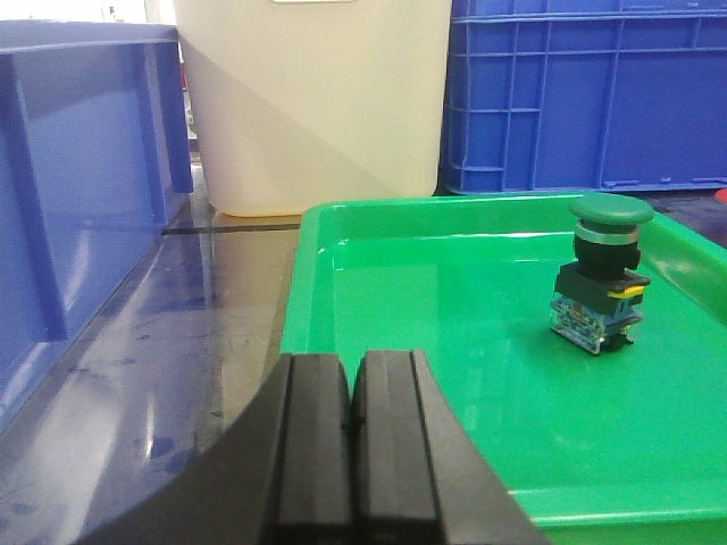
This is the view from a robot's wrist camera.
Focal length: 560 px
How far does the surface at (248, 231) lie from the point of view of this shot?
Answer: 483 millimetres
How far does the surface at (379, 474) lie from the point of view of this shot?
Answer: 72 millimetres
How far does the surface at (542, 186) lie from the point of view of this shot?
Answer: 535 millimetres
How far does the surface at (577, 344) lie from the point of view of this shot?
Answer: 294 millimetres
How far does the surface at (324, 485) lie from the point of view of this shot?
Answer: 71 millimetres
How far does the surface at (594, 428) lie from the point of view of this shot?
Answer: 237 millimetres
